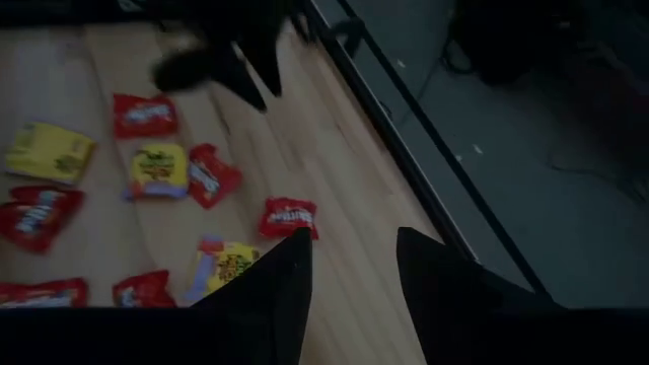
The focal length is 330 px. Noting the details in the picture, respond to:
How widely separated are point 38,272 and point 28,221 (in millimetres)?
55

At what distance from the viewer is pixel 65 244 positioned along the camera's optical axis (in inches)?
14.27

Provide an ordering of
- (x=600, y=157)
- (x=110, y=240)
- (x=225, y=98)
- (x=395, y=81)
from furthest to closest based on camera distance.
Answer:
(x=600, y=157) → (x=395, y=81) → (x=225, y=98) → (x=110, y=240)

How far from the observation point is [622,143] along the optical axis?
2323 mm

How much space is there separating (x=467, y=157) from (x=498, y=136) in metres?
0.343

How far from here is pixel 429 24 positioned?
2424 mm

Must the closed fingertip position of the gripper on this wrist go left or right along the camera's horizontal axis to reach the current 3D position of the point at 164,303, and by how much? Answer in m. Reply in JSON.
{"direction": "left", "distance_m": 0.185}

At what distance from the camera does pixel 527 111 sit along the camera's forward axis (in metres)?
2.243

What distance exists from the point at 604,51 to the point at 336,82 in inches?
101.32

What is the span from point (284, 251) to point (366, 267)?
1.279ft

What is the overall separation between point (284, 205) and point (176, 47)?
329 mm

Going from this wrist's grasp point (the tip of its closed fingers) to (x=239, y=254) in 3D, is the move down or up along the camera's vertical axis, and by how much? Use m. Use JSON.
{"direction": "down", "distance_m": 0.069}

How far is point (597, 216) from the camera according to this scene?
6.432 ft

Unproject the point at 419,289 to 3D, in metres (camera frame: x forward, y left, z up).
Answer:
(0.086, -0.024, -0.028)

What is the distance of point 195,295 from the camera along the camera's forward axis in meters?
0.374

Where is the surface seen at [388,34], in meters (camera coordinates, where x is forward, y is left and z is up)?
(2.227, -0.416, 1.012)

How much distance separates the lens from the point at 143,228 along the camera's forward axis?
1.293ft

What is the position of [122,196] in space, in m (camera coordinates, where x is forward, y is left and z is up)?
(0.404, 0.253, -0.015)

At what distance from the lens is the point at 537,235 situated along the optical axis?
1747mm

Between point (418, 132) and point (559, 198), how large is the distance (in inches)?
37.14

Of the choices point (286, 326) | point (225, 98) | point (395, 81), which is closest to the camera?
point (286, 326)

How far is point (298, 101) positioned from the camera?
1.840 feet

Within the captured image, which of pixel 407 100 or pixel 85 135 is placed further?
pixel 407 100

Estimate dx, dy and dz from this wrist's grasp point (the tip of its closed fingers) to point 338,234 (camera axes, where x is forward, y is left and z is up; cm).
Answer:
(35.8, -0.5, -5.3)

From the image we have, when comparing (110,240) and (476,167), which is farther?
(476,167)

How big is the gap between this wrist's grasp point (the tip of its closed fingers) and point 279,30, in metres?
0.313

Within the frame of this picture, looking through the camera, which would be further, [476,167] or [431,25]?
[431,25]
